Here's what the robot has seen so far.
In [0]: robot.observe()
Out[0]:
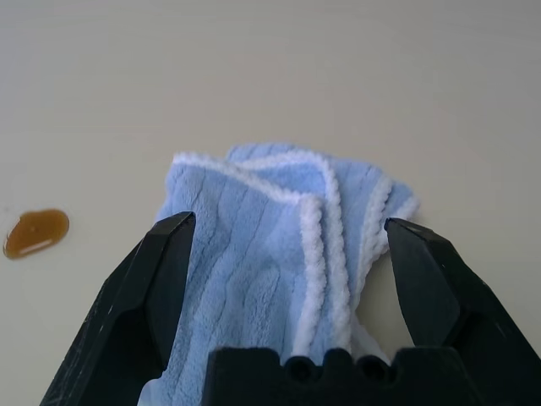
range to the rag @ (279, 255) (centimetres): 14.8
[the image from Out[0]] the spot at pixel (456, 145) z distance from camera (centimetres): 23.3
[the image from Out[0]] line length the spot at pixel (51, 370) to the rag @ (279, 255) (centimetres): 14.2
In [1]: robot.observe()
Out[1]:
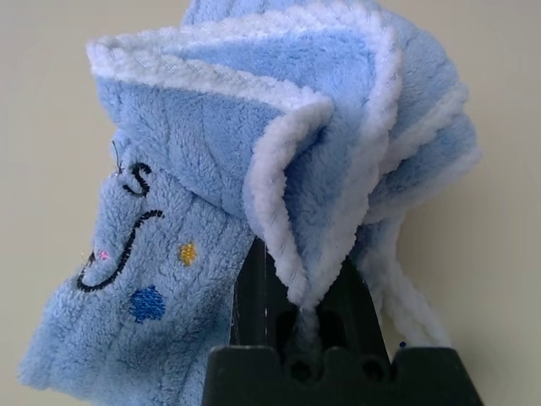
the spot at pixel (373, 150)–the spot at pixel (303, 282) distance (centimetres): 3.8
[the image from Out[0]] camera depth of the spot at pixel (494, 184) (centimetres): 21.4
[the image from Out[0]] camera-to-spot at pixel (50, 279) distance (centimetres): 20.4
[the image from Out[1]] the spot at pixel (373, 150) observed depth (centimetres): 8.4
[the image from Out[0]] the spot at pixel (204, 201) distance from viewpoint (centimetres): 16.3
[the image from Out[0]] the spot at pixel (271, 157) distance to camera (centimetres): 17.8
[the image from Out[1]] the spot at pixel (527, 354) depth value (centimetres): 12.6
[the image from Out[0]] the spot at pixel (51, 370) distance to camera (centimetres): 17.7
